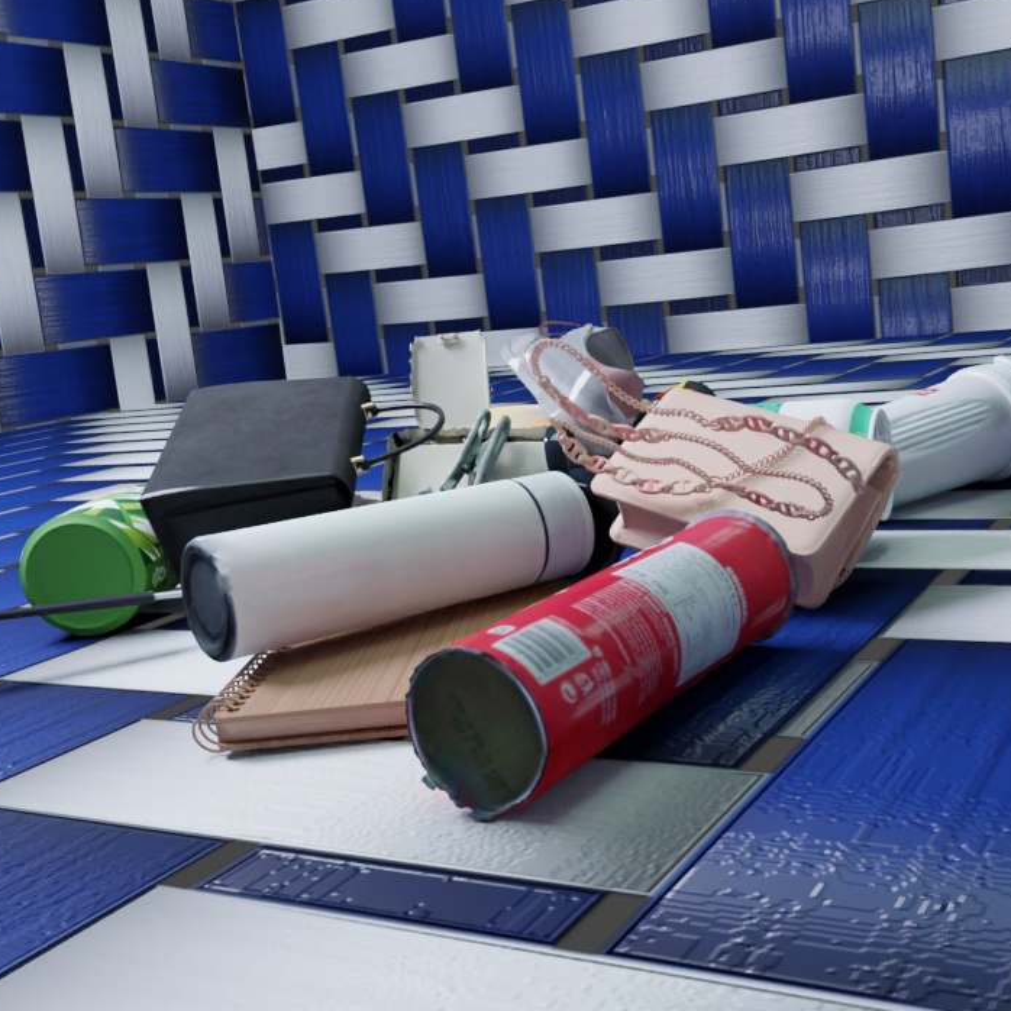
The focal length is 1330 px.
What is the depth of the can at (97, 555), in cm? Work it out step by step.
Opposite edges: (25, 597), (158, 541)
Actual size parallel to the image plane ~ 10.1 cm
Size in the image = sqrt((158 - 25)**2 + (597 - 541)**2) = 144 px
Distance = focal length * actual size / size in the image = 1330 * 10.1 / 144 = 93.3 cm
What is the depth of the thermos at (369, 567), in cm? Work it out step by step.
Opposite edges: (184, 603), (611, 523)
Actual size parallel to the image plane ~ 24.3 cm
Size in the image = sqrt((611 - 184)**2 + (603 - 523)**2) = 434 px
Distance = focal length * actual size / size in the image = 1330 * 24.3 / 434 = 74.5 cm
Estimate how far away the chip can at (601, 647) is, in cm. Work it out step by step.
Opposite edges: (418, 760), (792, 572)
Actual size parallel to the image plane ~ 18.8 cm
Size in the image = sqrt((792 - 418)**2 + (760 - 572)**2) = 419 px
Distance = focal length * actual size / size in the image = 1330 * 18.8 / 419 = 59.7 cm
